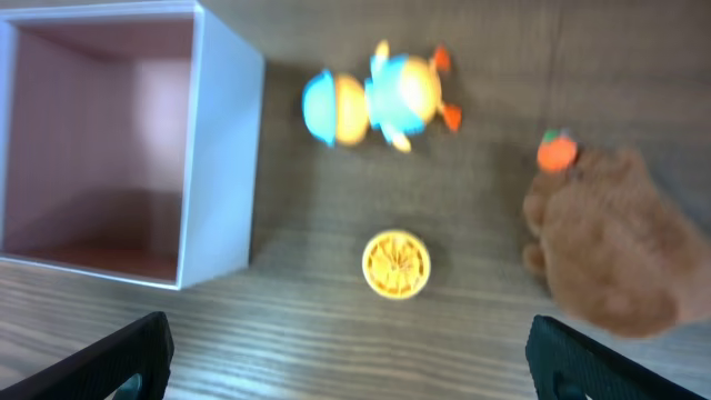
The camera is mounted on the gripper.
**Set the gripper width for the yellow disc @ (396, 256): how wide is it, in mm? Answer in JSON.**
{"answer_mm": 50}

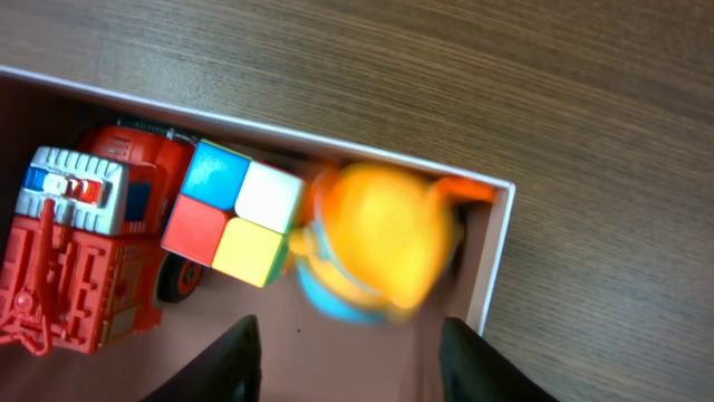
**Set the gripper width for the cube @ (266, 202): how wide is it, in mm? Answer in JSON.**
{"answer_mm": 24}

